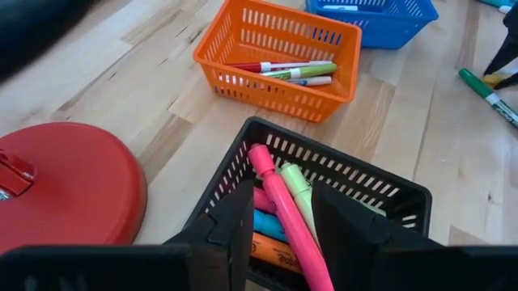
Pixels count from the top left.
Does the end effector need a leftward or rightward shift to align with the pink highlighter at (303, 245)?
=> Right.
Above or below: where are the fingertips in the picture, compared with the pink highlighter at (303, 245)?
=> Above.
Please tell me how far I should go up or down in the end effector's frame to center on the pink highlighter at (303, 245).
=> Down: 7.4 cm.
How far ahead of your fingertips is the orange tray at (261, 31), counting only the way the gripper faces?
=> 24.8 cm.
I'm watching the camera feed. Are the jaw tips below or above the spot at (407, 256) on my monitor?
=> Above.
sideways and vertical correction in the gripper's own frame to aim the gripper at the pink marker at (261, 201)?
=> Left: 0.9 cm; down: 6.1 cm.
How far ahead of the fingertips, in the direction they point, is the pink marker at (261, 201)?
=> 9.3 cm.
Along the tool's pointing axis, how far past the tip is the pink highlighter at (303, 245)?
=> 5.6 cm.
